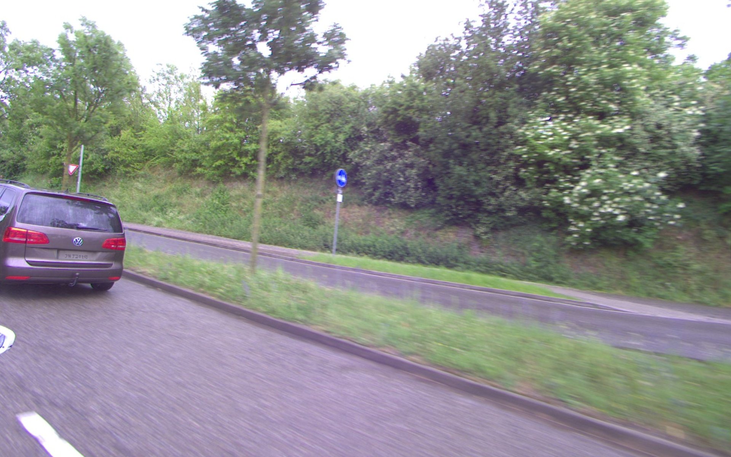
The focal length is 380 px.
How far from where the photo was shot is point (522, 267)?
527 inches

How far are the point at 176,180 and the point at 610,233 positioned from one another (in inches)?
974

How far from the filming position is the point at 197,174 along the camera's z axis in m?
24.3

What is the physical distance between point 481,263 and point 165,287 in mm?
10411

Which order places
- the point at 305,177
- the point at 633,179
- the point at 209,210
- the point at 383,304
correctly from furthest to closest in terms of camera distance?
the point at 209,210
the point at 305,177
the point at 633,179
the point at 383,304

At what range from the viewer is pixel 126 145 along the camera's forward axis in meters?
26.6

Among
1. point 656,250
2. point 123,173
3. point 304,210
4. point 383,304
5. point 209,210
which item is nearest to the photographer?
point 383,304

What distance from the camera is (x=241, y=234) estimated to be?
61.2 ft

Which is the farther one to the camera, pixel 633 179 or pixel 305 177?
pixel 305 177

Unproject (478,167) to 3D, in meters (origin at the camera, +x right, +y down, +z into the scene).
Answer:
(4.13, -2.55, 13.99)

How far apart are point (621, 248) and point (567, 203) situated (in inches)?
101

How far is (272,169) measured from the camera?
21721mm

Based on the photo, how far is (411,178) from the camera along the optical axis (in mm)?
16108

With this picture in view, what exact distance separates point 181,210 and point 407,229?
588 inches

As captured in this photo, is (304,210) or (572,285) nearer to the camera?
(572,285)

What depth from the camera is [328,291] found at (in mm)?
6965

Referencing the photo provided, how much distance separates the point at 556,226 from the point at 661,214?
3.07 metres

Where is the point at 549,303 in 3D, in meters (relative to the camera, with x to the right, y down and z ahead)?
(4.50, 1.53, 9.27)

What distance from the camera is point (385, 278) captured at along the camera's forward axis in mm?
10726

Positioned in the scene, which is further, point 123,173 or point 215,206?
point 123,173

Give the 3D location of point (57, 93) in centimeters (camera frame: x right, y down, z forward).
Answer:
(-1020, -462, 1239)

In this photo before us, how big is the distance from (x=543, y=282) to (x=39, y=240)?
12.9m

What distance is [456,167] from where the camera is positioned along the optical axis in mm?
14144
